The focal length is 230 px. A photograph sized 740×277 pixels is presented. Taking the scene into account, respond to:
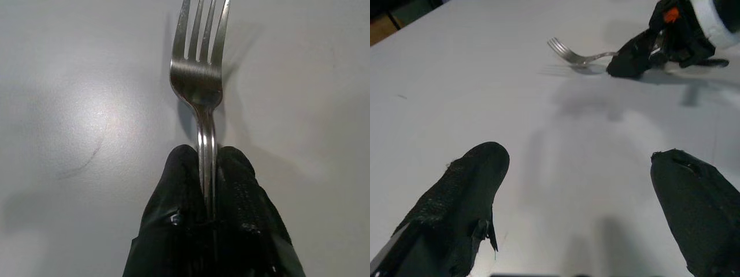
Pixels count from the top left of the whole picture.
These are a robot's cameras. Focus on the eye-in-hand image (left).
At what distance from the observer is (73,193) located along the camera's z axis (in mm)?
100

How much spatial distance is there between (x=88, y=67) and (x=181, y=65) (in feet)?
0.155

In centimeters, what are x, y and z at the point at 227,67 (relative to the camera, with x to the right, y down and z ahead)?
(2.2, -3.7, 12.4)

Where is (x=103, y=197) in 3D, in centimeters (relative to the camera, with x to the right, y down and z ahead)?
(-3.5, 2.6, 10.0)

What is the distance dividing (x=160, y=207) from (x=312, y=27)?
0.129 m

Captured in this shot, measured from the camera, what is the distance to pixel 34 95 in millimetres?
113

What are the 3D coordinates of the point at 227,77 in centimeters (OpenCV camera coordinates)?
(2.2, -3.1, 12.2)

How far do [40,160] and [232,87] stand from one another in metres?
0.096

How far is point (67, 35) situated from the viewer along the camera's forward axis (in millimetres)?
121

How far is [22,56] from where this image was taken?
0.385 ft

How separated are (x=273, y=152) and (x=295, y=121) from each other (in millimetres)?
21

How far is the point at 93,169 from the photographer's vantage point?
10.3cm

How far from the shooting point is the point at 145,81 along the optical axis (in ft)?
0.375

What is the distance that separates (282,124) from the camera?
11.2 centimetres

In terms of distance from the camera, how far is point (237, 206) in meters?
0.073

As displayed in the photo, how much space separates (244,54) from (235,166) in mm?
64

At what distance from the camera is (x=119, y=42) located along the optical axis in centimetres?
12.0

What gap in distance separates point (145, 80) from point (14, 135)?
6.6cm
